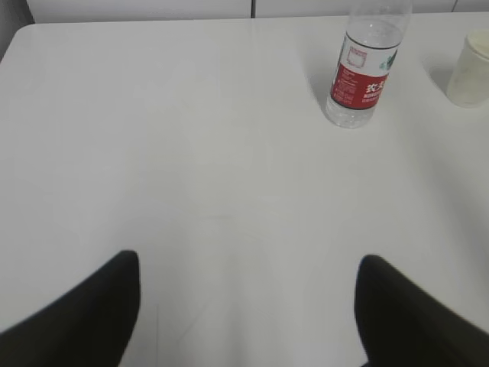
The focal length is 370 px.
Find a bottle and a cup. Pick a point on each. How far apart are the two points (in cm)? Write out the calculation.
Bottle: pixel (364, 73), depth ≈ 42.2 cm
Cup: pixel (469, 69), depth ≈ 49.3 cm
Offset in the image plane ≈ 16.0 cm
Depth offset = 49.3 - 42.2 = 7.1 cm
Total distance = √(offset in the image plane² + depth offset²) = √(16.0² + 7.1²) = 17.5 cm
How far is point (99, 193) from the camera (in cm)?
41.2
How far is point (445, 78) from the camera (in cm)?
57.2
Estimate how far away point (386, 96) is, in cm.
53.9
